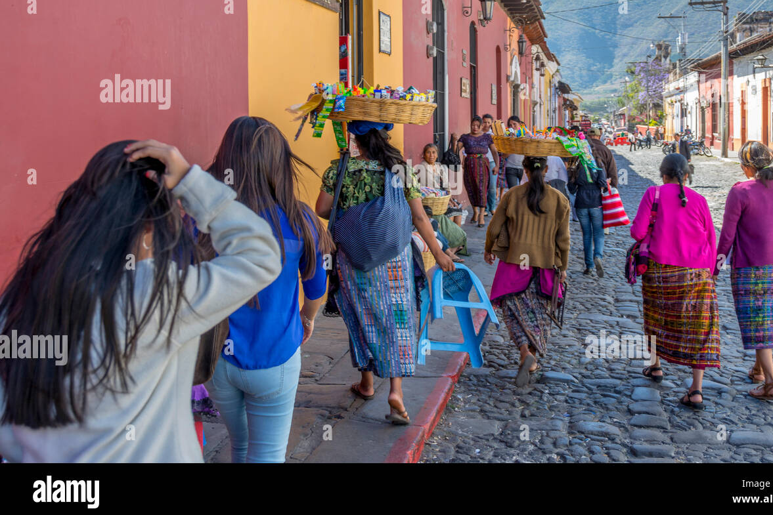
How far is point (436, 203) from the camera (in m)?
6.28
